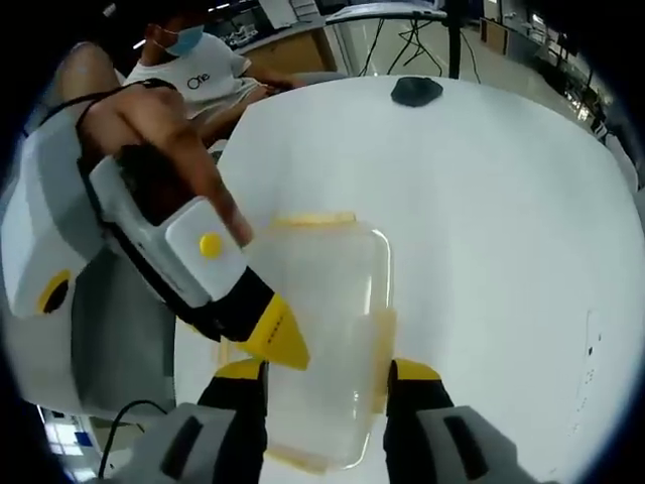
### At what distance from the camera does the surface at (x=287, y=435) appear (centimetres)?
16.4 centimetres.

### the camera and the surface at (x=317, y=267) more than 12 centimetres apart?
Yes.

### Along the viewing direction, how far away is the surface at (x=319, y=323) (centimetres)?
19.3 centimetres.

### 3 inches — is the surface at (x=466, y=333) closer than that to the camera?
No.

